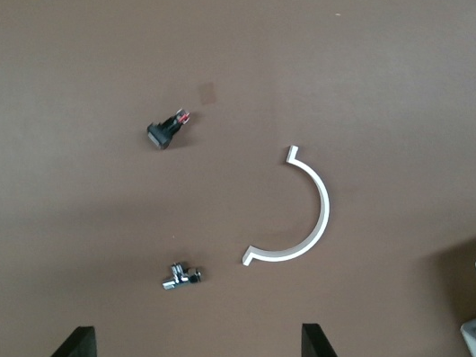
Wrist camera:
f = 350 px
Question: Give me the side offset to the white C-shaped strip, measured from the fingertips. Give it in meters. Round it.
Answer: 0.06 right

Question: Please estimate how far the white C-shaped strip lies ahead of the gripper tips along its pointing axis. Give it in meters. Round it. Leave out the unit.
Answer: 0.37

